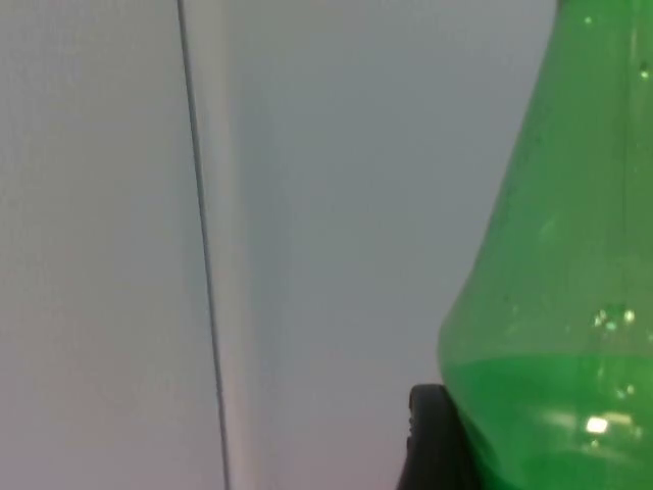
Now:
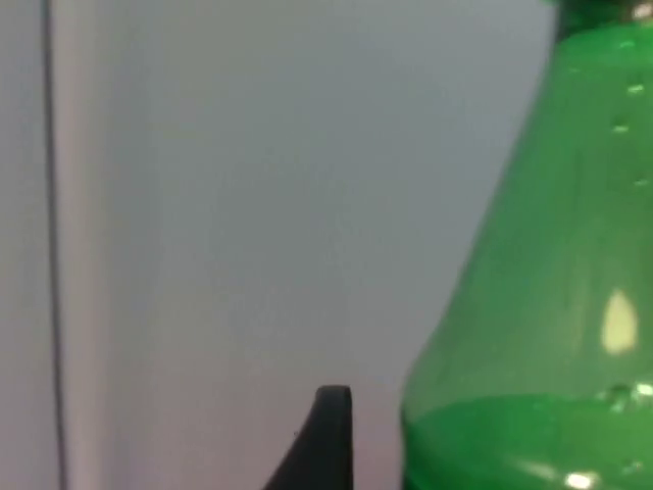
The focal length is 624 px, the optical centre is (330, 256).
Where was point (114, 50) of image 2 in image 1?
[264, 350]
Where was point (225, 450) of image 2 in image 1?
out of view
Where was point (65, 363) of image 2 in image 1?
out of view
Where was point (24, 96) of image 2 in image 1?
[213, 400]
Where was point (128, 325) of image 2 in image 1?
out of view
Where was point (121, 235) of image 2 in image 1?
[273, 464]
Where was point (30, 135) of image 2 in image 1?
[217, 422]
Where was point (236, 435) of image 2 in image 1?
out of view
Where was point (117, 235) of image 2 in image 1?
[270, 465]
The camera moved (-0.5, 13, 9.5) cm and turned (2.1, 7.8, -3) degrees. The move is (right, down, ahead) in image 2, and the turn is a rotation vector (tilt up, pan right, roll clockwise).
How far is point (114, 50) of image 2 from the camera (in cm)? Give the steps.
Match in image 1: (264, 350)
Lens distortion: small
With the camera's turn undone = (264, 350) rotated by (-2.1, -7.8, 3) degrees = (170, 370)
Shift in y = 370 − 50 = 320 px
Pixels from centre = 370 − 256 = 114 px
Depth = (focal length × move down − pixels from centre × move ahead) ÷ shift = (624 × 13 − 114 × 9.5) ÷ 320 = (8112 − 1083) ÷ 320 = 7029 ÷ 320 = 22.0 cm
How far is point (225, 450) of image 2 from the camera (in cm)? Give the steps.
Match in image 1: out of view, so can't triangulate
Estimated depth ≈ 28.4 cm
